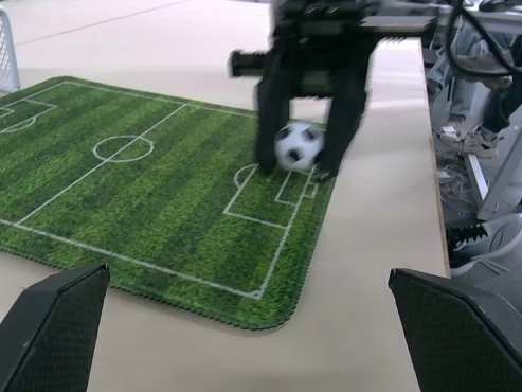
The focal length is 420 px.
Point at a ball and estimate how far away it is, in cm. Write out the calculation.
Pixel: (300, 146)
Edges: (299, 121), (299, 171)
Size in the image = 171 - 121 = 50 px
Physical size ≈ 2.5 cm
Depth = focal length × physical size / size in the image = 420 × 2.5 / 50 = 21.0 cm
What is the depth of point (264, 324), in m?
0.136
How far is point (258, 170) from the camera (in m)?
0.222
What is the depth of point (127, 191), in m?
0.199
